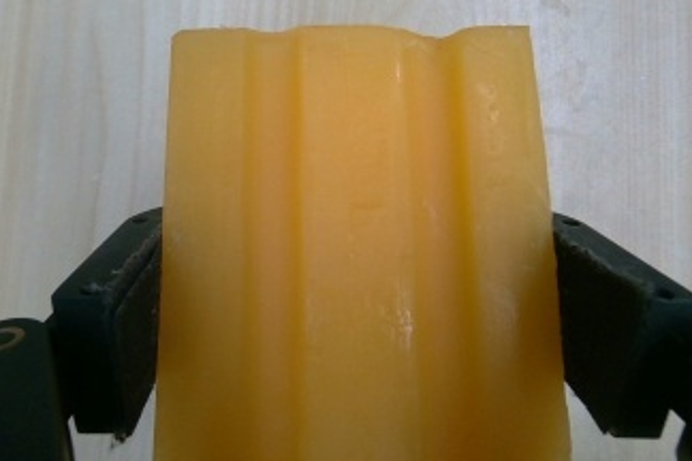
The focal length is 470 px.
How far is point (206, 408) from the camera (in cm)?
7.5
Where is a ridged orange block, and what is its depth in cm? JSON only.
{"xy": [359, 314], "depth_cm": 7.6}
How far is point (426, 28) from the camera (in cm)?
18.8
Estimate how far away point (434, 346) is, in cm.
7.7
